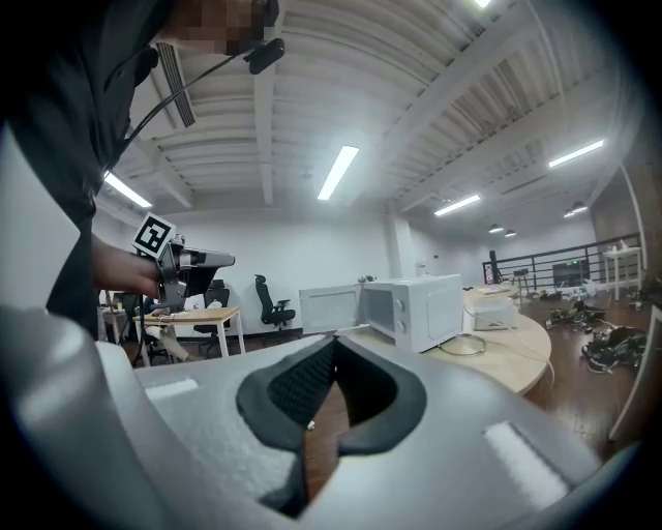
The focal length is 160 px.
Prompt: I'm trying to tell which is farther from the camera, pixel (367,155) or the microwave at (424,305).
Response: Pixel (367,155).

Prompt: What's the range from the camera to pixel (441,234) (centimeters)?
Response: About 428.4 cm.

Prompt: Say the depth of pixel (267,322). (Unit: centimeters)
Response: About 237.2 cm.

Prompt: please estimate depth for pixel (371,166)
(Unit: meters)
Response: About 2.166 m.

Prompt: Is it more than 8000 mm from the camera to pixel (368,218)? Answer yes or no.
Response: No.

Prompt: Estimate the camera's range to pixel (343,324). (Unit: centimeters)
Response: About 80.5 cm.

